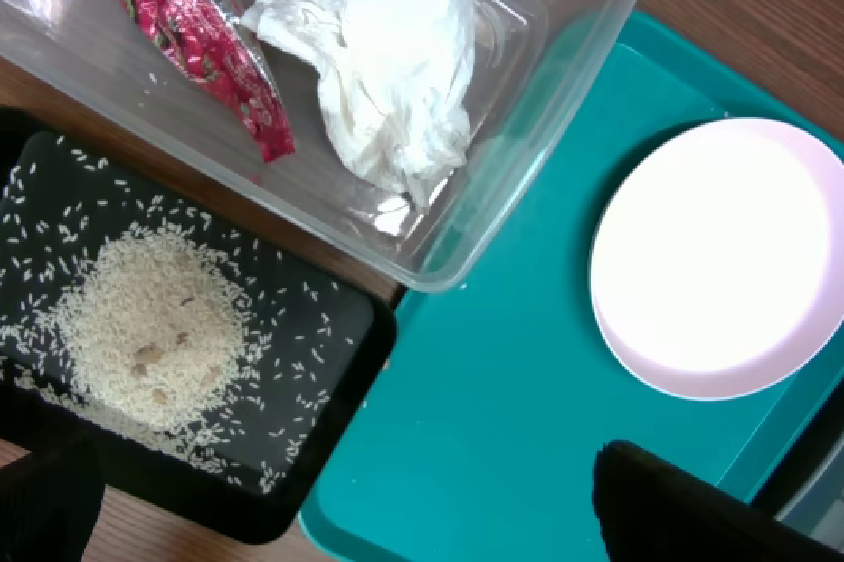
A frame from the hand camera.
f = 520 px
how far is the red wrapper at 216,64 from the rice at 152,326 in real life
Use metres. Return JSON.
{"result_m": 0.172}
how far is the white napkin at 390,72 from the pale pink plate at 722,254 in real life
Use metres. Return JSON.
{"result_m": 0.264}
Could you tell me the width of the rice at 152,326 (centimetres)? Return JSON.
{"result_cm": 11.4}
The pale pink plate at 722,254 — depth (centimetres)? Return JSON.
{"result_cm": 35.3}
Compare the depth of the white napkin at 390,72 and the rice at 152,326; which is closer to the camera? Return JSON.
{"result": "white napkin"}
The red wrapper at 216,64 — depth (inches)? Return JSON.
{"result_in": 11.3}
